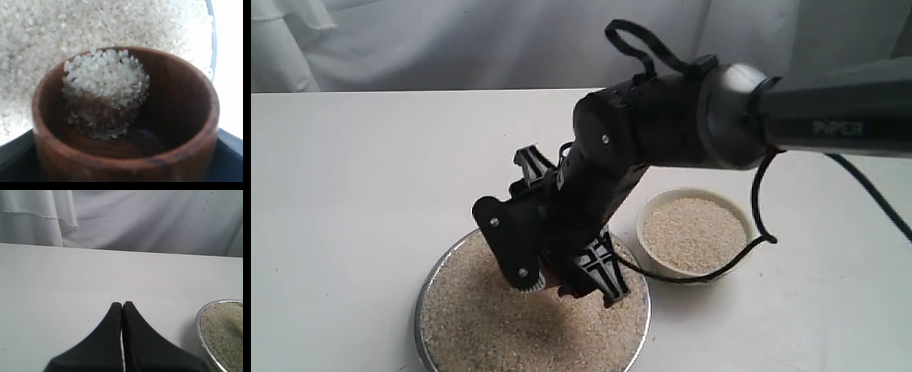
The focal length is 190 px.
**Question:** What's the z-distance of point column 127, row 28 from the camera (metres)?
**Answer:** Roughly 0.13 m.

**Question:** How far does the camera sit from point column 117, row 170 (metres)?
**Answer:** Depth: 0.06 m.

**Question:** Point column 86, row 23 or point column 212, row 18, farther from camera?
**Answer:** Point column 212, row 18 is further away.

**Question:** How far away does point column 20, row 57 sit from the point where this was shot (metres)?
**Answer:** It's 0.11 m away.

